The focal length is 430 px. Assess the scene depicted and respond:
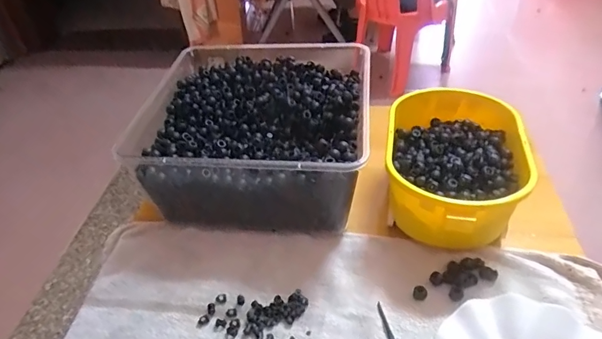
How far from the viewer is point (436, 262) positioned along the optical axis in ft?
1.712

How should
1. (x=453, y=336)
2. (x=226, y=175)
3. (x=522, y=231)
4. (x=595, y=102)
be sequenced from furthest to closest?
(x=595, y=102), (x=522, y=231), (x=226, y=175), (x=453, y=336)

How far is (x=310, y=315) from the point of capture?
47.6 cm

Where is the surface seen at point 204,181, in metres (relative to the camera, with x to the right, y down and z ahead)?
(-0.121, 0.015, 0.525)

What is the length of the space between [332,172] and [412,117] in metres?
0.229

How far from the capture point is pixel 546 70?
1.936 metres

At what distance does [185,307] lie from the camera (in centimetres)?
49.5

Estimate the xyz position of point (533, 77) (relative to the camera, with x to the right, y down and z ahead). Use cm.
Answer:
(103.4, -40.8, 195.2)

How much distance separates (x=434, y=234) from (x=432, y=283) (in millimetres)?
56

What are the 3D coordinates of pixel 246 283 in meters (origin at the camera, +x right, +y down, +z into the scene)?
(-0.068, 0.142, 0.524)

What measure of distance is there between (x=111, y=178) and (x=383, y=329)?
1.169m

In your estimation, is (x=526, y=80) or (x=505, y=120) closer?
(x=505, y=120)

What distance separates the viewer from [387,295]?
1.604 ft

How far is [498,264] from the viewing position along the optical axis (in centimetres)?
51.2

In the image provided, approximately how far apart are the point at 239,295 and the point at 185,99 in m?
0.311

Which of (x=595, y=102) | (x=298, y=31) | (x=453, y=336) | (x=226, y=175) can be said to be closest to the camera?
(x=453, y=336)

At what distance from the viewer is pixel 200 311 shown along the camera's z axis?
0.485 m

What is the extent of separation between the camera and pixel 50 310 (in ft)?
3.488

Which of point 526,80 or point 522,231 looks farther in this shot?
point 526,80

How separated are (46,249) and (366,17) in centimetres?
145.8

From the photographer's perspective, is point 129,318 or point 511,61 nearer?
point 129,318

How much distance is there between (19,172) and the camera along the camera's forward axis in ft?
3.093

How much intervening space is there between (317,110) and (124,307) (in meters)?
0.353
